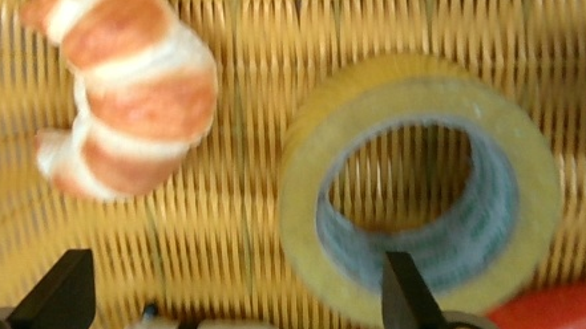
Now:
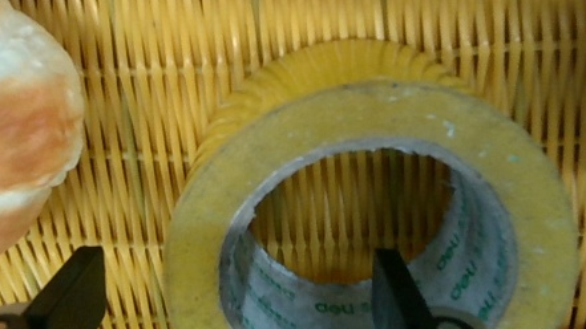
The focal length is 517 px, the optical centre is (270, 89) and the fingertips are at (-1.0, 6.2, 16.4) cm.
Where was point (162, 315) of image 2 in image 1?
[248, 253]
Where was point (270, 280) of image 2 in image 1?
[337, 224]
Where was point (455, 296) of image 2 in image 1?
[473, 236]
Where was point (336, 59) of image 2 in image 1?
[395, 65]
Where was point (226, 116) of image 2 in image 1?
[314, 102]
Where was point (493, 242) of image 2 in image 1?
[502, 192]
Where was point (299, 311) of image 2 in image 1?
[358, 246]
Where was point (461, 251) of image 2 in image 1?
[478, 204]
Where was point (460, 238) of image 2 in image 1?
[477, 196]
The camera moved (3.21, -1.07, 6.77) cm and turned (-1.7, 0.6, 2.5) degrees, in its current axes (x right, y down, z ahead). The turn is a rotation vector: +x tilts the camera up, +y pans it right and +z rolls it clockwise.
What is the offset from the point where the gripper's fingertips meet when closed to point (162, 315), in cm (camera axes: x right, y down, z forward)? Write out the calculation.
Same point in image 1: (248, 253)
Lens distortion: small
Corrected for the turn = (248, 253) rotated by (1.7, -0.6, -2.5) degrees = (250, 237)
Shift in x = 250 - 162 = 88 px
Pixels from centre = 250 - 270 = -20 px
Depth = (focal length * move right - pixels from centre * move ahead) / shift = (517 * 3.21 - (-20) * 6.77) / 88 = (1659.57 - (-135.4)) / 88 = 1794.97 / 88 = 20.4 cm
Right of the camera = (x - centre x) * depth / focal length = (162 - 270) * 20.4 / 517 = -4.3 cm
Down from the camera = (y - centre y) * depth / focal length = (315 - 89) * 20.4 / 517 = 8.9 cm
Offset = (right, down, depth) - fingertips = (-4.3, 8.9, 20.4) - (-1.0, 6.2, 16.4) = (-3.3, 2.7, 4.0) cm
If I closed now, would that point be between the fingertips? no
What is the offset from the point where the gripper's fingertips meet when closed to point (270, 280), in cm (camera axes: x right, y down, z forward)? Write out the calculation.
Same point in image 1: (337, 224)
Lens distortion: small
Corrected for the turn = (337, 224) rotated by (1.7, -0.6, -2.5) degrees = (336, 205)
Shift in y = 205 - 280 = -75 px
Pixels from centre = 205 - 89 = 116 px
Depth = (focal length * move down - pixels from centre * move ahead) / shift = (517 * (-1.07) - 116 * 6.77) / (-75) = (-553.19 - 785.32) / (-75) = -1338.51 / (-75) = 17.8 cm
Right of the camera = (x - centre x) * depth / focal length = (270 - 270) * 17.8 / 517 = 0.0 cm
Down from the camera = (y - centre y) * depth / focal length = (280 - 89) * 17.8 / 517 = 6.6 cm
Offset = (right, down, depth) - fingertips = (0.0, 6.6, 17.8) - (-1.0, 6.2, 16.4) = (1.0, 0.4, 1.4) cm
If I closed now, would that point be between the fingertips? maybe
